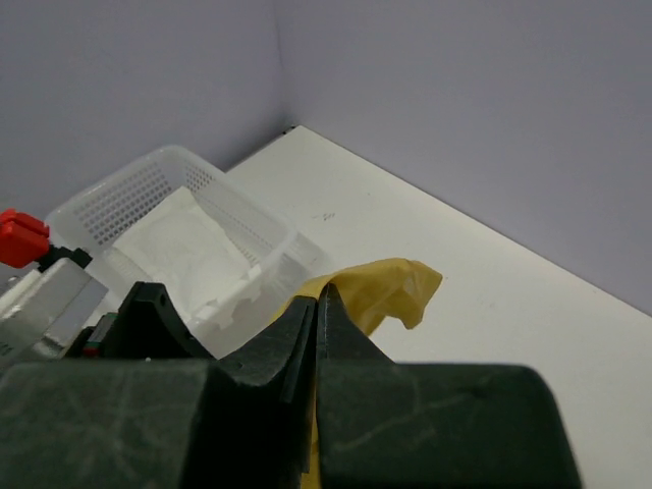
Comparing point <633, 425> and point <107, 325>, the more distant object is point <633, 425>.
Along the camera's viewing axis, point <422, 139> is 72.5 cm out.
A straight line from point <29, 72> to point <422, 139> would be 60.8 cm long.
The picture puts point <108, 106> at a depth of 64.4 cm.
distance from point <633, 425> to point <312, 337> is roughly 62.3 cm
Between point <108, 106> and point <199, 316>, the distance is 39.1 cm.
